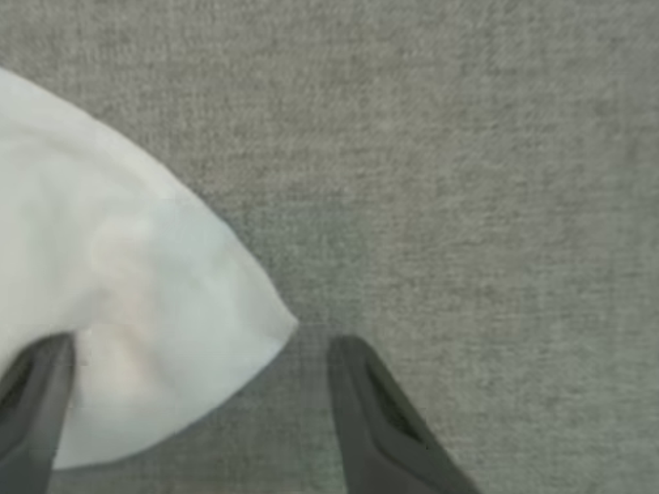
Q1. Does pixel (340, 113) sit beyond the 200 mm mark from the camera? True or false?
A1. false

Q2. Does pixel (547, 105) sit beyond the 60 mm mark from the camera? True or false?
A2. true

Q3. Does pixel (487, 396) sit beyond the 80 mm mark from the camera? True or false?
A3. true

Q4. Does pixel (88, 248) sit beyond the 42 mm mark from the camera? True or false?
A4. true

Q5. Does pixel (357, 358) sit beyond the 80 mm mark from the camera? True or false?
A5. true

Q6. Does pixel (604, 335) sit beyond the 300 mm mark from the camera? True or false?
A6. false

